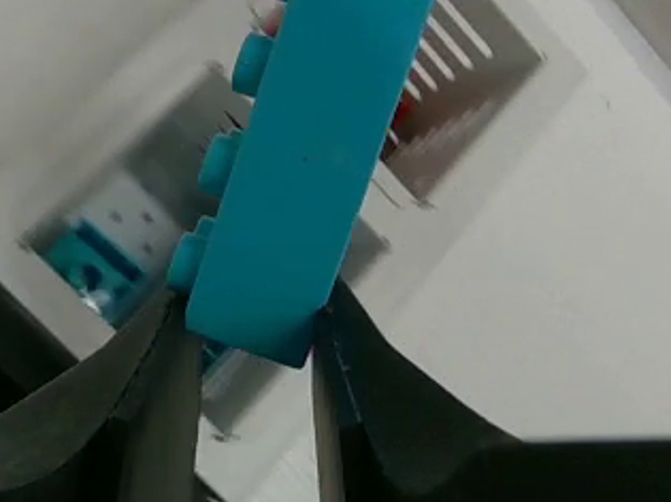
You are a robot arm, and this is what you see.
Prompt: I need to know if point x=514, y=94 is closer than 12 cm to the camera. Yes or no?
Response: no

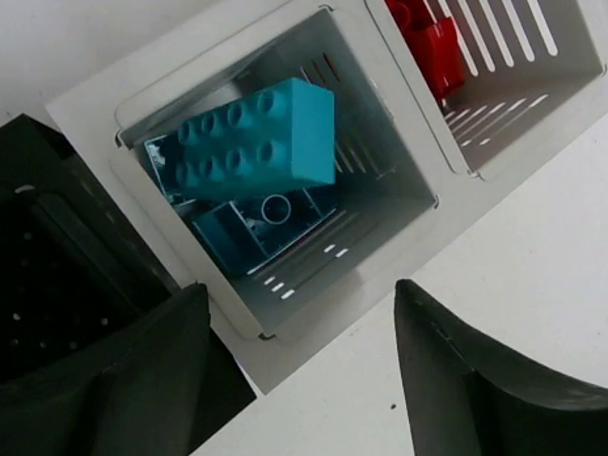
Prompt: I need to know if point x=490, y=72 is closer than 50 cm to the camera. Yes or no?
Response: yes

